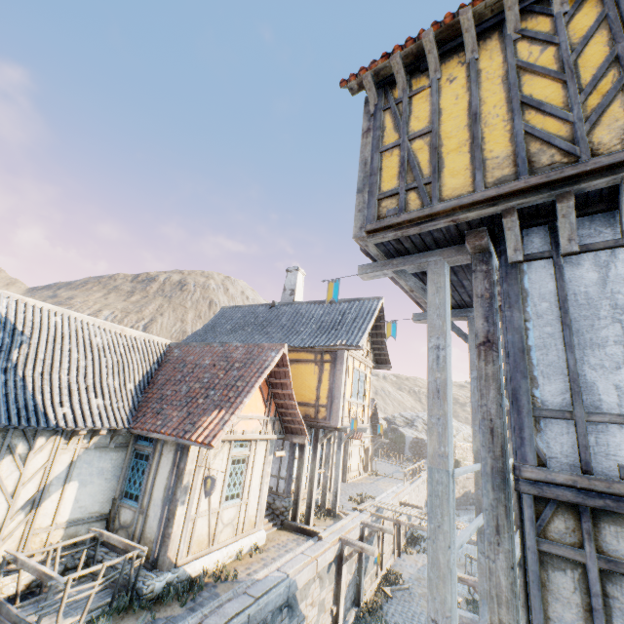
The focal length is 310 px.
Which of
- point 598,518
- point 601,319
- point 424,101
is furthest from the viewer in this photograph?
point 424,101

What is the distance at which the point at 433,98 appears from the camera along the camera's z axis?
183 inches

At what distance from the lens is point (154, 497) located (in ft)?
26.4

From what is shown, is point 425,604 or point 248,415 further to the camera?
point 425,604

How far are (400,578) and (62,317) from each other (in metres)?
19.6

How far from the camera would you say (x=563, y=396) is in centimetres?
320

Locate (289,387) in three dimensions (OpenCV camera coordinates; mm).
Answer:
(-788, 2598, 10727)

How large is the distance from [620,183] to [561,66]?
1.72 meters

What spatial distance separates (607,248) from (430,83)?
3.46m

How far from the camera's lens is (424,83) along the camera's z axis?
16.1ft

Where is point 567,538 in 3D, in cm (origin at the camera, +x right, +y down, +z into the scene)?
(235, 208, 286)

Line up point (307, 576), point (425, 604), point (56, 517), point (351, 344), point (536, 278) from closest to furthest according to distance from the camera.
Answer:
point (536, 278) < point (56, 517) < point (307, 576) < point (351, 344) < point (425, 604)

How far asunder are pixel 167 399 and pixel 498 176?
383 inches

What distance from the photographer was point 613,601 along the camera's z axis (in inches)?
102

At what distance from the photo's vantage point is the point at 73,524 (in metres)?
7.75

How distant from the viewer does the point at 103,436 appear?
8.49m

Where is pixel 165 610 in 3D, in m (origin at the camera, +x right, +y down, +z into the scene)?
(-3.13, 6.36, 6.64)

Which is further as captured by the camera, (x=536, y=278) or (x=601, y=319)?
(x=536, y=278)

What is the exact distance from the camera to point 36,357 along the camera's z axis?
26.2 feet

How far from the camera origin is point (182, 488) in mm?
7891

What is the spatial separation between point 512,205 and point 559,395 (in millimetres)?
2154

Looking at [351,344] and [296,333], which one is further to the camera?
[296,333]

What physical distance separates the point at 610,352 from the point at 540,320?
651mm
